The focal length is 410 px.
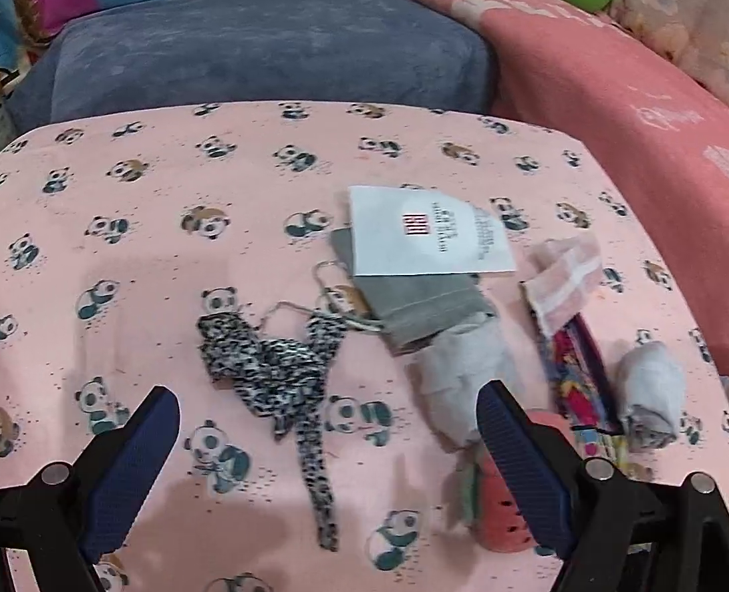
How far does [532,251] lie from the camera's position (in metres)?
0.295

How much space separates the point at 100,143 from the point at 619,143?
0.627 m

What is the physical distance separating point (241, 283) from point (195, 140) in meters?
0.167

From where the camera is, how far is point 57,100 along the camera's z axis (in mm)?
368

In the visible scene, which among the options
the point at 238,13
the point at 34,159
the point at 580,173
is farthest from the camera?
the point at 238,13

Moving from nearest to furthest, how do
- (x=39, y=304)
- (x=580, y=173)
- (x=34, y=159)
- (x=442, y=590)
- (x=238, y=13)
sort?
(x=442, y=590)
(x=39, y=304)
(x=34, y=159)
(x=580, y=173)
(x=238, y=13)

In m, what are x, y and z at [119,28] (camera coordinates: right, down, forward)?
(-0.380, -0.424, 0.464)

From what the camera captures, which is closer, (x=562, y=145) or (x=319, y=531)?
(x=319, y=531)

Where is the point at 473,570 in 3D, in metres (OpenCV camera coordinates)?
(0.057, 0.137, 0.167)

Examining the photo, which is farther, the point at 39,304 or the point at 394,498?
the point at 39,304

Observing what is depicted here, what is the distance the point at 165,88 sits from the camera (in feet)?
1.321

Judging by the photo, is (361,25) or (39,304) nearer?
(39,304)

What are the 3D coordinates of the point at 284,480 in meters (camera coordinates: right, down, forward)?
(-0.037, 0.090, 0.183)

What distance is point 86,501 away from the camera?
0.060 meters

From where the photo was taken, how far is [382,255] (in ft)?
0.837

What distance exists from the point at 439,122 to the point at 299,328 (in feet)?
0.881

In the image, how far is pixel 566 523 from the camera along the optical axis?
6.6 cm

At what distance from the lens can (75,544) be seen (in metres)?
0.048

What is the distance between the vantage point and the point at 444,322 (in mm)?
226

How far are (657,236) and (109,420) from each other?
615 mm

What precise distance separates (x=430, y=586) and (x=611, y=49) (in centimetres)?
89.2

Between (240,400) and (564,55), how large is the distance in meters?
0.645

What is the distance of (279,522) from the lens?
17.1 cm
